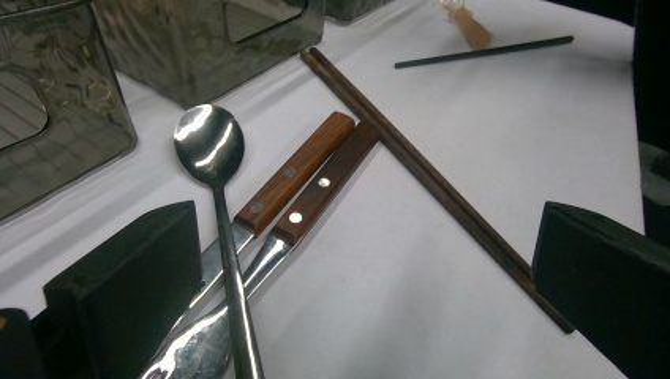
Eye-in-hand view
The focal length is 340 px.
distance from camera to the spoon near (212, 169)?
I'd estimate 176 millimetres.

Estimate how far the spoon near (212, 169) lies from the spot at (233, 338) in the physical scene.
Just about 88 millimetres.

Which is nearer to us in this shot, the spot at (253, 90) or the spot at (391, 315)?
Pretty sure it's the spot at (391, 315).

Tell me how far into the scene the spot at (365, 218) sits, measured from the camera.
Approximately 173 millimetres.

How far is the spot at (253, 90) away from the spot at (560, 303)?
217 millimetres or so.

Guess how far the spot at (233, 338) is from the lens.
Looks like 123 millimetres.

How far do you reckon the spot at (598, 273) is from the spot at (533, 234)?
127 millimetres or so.

